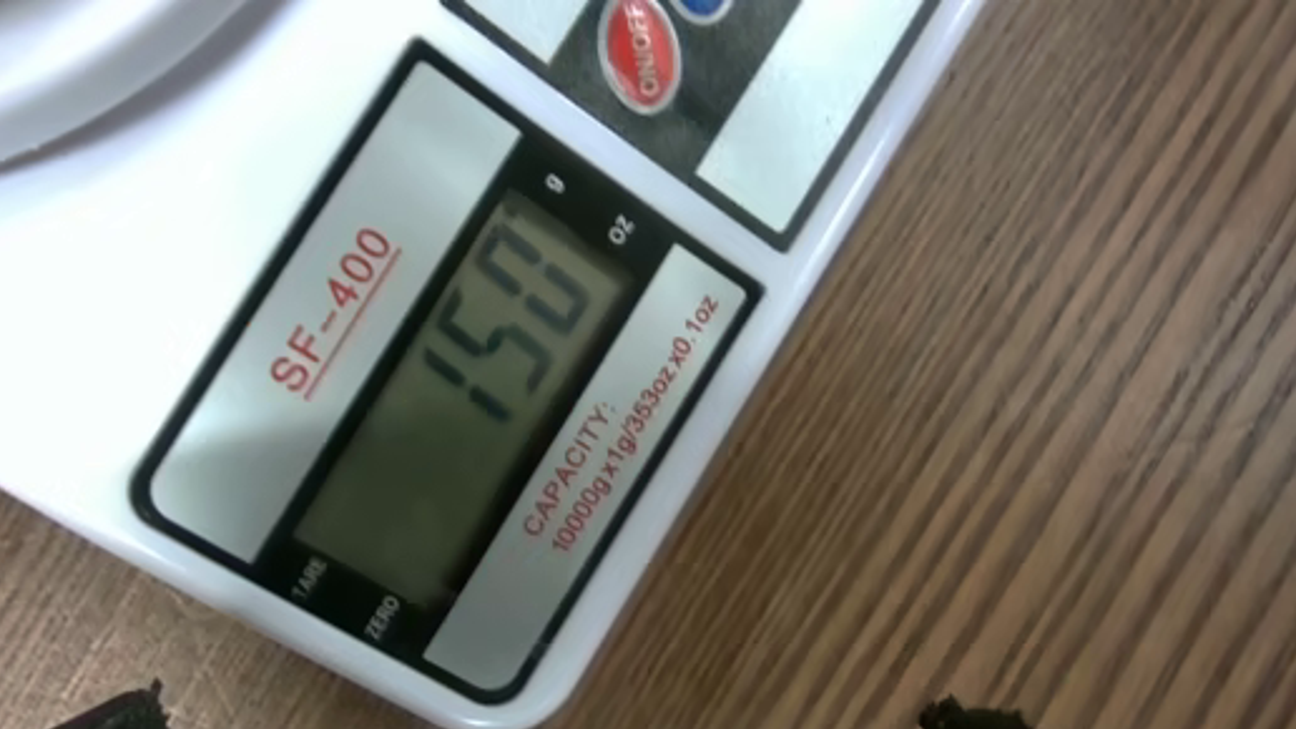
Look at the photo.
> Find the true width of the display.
The width of the display is 0.021 meters.
